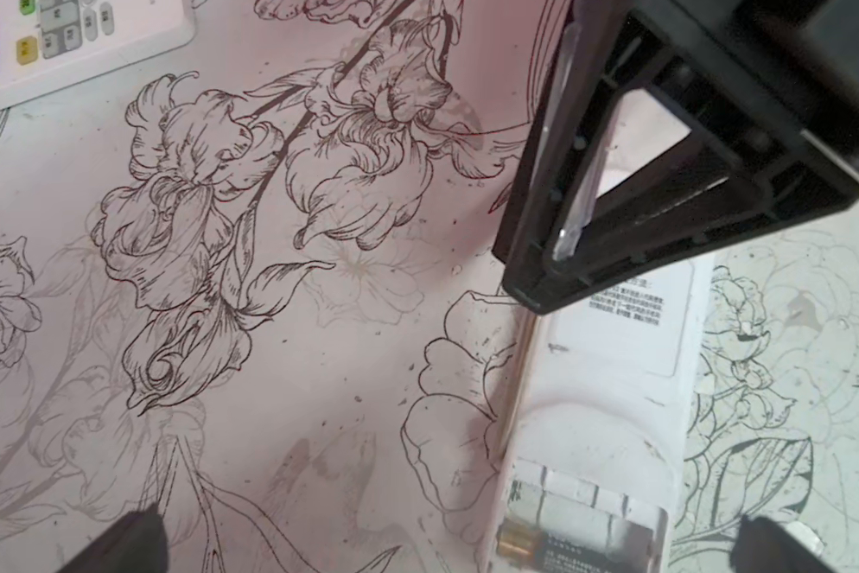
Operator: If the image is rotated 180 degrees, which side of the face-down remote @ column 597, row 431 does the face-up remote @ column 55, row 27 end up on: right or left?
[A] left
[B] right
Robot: B
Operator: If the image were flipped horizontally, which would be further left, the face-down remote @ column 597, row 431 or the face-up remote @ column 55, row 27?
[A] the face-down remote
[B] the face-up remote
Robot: A
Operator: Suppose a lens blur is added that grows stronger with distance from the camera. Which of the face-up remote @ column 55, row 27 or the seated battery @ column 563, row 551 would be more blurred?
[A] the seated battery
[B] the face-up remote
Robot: B
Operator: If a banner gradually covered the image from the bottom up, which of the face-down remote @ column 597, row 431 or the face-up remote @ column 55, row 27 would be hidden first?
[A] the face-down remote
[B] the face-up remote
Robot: A
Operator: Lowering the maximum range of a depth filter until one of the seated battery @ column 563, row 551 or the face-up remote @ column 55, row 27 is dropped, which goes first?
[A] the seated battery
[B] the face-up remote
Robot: B
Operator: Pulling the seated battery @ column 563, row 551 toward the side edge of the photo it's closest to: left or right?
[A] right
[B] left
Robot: A
